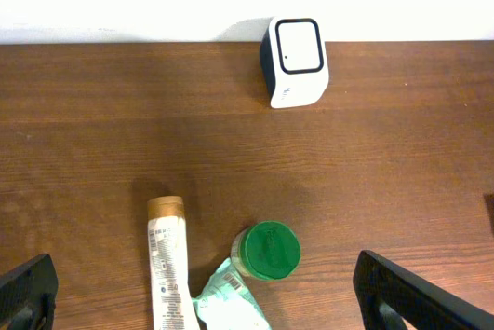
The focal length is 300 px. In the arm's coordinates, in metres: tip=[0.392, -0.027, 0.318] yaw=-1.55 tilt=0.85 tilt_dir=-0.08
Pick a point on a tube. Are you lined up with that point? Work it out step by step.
Tube: at (174, 316)
Where the gripper would land, going straight down: (178, 280)
Gap right in the image ≈ -0.004 m
Gap up in the image ≈ -0.039 m
Image right, in the arm's axes = (cos(yaw), sin(yaw)) = (cos(-1.55), sin(-1.55)) = (0.021, -1.000)
Image up, in the arm's axes = (-sin(yaw), cos(yaw)) = (1.000, 0.021)
Move = gap right × image right + gap up × image up = -0.004 × (0.021, -1.000) + (-0.039) × (1.000, 0.021) = (-0.039, 0.003) m
Target = tip + move = (0.392, -0.027) + (-0.039, 0.003) = (0.353, -0.024) m
Distance to move = √((-0.039)² + 0.003²) = 0.039 m
Lined up (within 0.02 m)? 0.039 ≥ 0.02, so no
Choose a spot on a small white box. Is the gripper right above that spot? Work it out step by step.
Small white box: at (294, 63)
Where the gripper would land, going straight down: (178, 280)
Gap right in the image ≈ 0.162 m
Gap up in the image ≈ 0.310 m
Image right, in the arm's axes = (cos(yaw), sin(yaw)) = (cos(-1.55), sin(-1.55)) = (0.021, -1.000)
Image up, in the arm's axes = (-sin(yaw), cos(yaw)) = (1.000, 0.021)
Move = gap right × image right + gap up × image up = 0.162 × (0.021, -1.000) + 0.310 × (1.000, 0.021) = (0.313, -0.155) m
Target = tip + move = (0.392, -0.027) + (0.313, -0.155) = (0.705, -0.182) m
Distance to move = √(0.313² + (-0.155)²) = 0.349 m
Lined up (within 0.02 m)? 0.349 ≥ 0.02, so no
